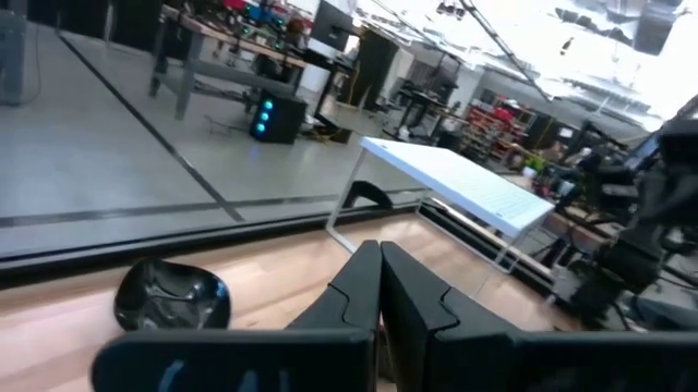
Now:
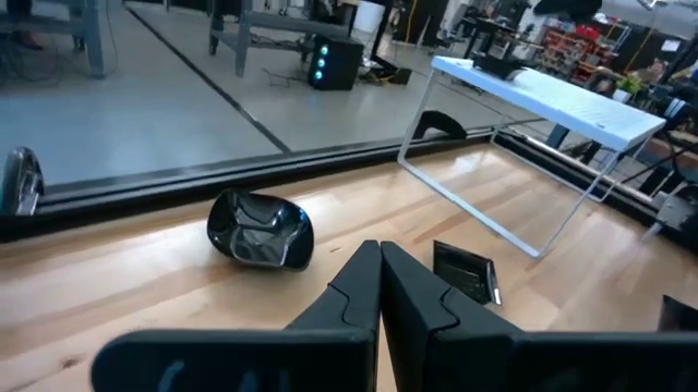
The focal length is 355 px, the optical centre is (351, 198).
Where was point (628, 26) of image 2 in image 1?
[535, 113]
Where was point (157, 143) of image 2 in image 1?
[74, 182]
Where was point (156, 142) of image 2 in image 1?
[73, 181]
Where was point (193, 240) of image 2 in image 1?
[95, 315]
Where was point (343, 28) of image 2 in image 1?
[288, 86]
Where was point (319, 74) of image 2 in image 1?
[261, 127]
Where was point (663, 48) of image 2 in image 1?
[561, 134]
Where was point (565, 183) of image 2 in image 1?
[479, 254]
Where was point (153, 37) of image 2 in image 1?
[87, 71]
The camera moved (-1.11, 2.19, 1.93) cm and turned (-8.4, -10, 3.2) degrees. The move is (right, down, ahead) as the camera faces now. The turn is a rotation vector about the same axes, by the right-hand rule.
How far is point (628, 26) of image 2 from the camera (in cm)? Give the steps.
In image 1: (535, 113)
Lens distortion: small
Corrected for the turn = (535, 113) rotated by (8.4, 10, -3.2) degrees = (628, 27)
Shift in y = 27 - 26 = 1 px, too small to triangulate
Estimated depth: about 385.2 cm
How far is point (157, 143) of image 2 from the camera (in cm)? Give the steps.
In image 1: (74, 182)
Lens distortion: small
Corrected for the turn = (74, 182) rotated by (8.4, 10, -3.2) degrees = (158, 146)
Shift in y = 146 - 143 = 3 px, too small to triangulate
Estimated depth: about 200.0 cm
